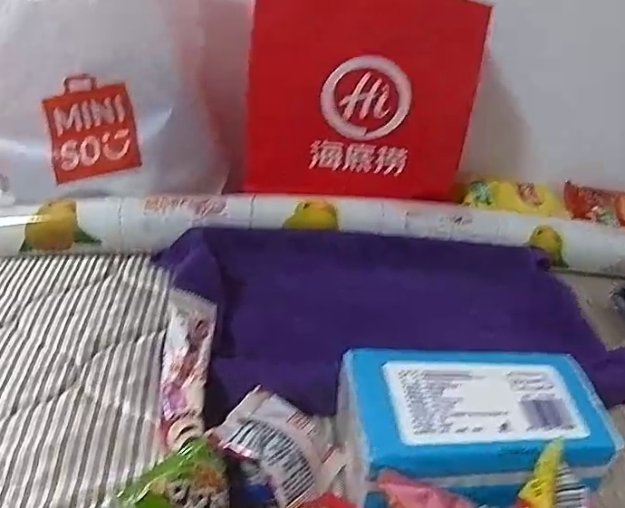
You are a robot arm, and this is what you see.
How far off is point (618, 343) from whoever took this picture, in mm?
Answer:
The depth is 485 millimeters.
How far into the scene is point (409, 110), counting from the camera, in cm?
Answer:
I'd estimate 54.2 centimeters.
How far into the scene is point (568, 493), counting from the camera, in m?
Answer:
About 0.226 meters.
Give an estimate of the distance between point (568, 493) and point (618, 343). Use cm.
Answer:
That's roughly 31.6 centimeters.
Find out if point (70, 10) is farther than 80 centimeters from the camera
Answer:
nope
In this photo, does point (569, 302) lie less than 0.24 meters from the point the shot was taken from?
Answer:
nope
